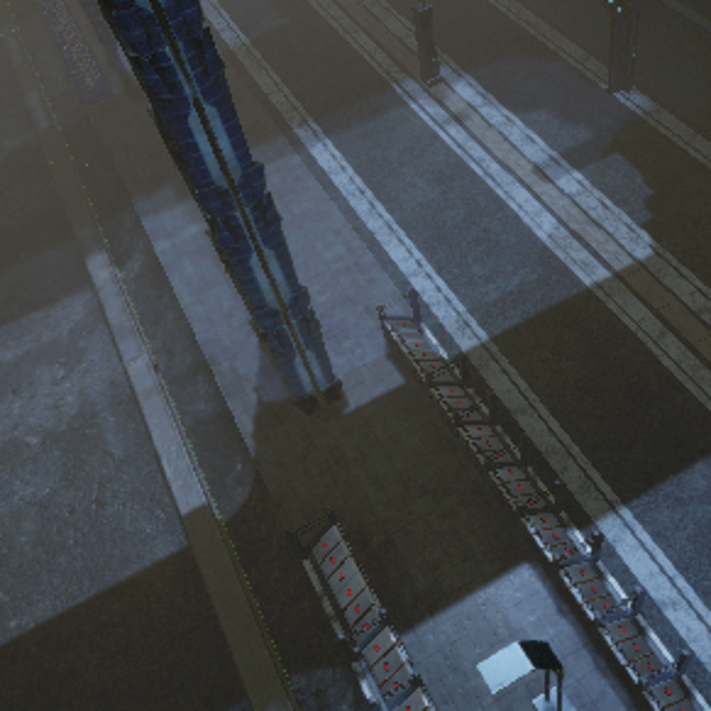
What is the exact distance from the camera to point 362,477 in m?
16.7

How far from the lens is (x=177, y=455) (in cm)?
1847

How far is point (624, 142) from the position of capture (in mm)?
21448

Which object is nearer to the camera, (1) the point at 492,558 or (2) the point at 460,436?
(1) the point at 492,558

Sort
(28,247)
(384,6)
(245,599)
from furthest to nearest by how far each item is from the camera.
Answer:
(384,6) → (28,247) → (245,599)

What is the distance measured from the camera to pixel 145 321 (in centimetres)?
2233

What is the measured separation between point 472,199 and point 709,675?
518 inches

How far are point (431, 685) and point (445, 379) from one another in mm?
6360

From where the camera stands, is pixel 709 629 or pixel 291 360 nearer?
pixel 709 629

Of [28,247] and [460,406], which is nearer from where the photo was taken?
[460,406]

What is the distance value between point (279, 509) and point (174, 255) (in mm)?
8888

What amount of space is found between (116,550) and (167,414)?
3335 mm

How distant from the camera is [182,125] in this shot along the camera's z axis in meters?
11.9

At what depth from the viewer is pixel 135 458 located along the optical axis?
64.3ft

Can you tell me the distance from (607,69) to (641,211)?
21.0 feet

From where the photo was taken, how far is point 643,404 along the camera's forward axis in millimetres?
16327

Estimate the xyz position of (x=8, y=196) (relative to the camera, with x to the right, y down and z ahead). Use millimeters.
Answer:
(-11519, -5312, 27362)

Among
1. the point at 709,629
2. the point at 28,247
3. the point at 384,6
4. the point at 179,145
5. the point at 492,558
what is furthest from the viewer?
the point at 384,6

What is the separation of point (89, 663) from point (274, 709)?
4530mm

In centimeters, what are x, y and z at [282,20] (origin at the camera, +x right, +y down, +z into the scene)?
(-256, -1221, 2900)

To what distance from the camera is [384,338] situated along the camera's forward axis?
18.9 metres

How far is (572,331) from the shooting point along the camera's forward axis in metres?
17.9

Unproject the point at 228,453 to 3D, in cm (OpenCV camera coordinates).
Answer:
(-291, 231, 1865)
